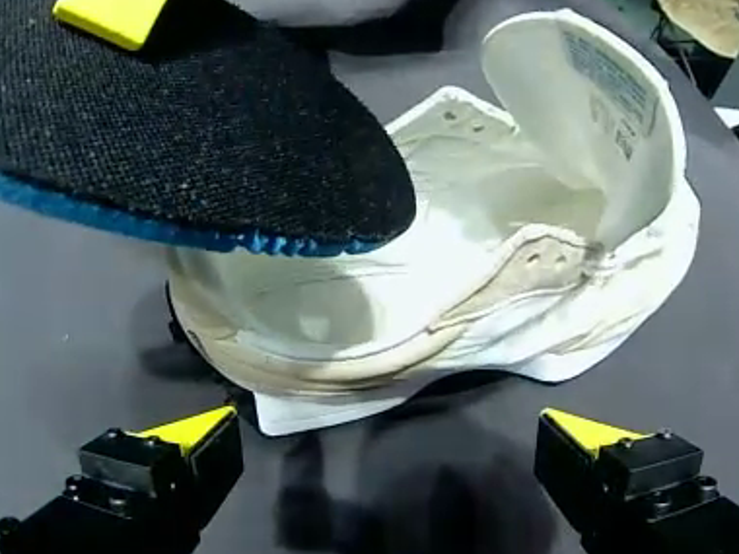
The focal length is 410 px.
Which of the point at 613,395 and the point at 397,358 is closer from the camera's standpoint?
the point at 397,358

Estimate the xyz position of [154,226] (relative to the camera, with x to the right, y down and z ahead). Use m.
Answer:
(-0.029, -0.007, 0.051)

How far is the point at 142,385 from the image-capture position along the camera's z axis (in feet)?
0.68

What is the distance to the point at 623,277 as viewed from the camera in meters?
0.16

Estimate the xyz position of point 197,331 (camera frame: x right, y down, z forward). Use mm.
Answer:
(-57, 18, 128)

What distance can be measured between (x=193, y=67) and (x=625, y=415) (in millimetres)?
243

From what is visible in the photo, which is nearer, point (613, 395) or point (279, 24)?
point (613, 395)

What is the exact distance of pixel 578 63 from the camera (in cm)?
9.4

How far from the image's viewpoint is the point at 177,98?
6.3 centimetres

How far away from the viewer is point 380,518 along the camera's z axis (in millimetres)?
174

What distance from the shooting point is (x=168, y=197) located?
53 mm

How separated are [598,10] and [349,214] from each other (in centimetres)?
57.8

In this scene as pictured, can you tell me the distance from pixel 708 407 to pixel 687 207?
0.13 metres

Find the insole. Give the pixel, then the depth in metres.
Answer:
(96,96), 0.050 metres

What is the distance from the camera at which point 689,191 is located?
0.19m

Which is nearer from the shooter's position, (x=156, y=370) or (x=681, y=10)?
(x=156, y=370)

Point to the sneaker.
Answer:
(463, 261)

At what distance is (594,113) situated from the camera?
0.353ft

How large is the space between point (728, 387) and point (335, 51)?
16.76 inches
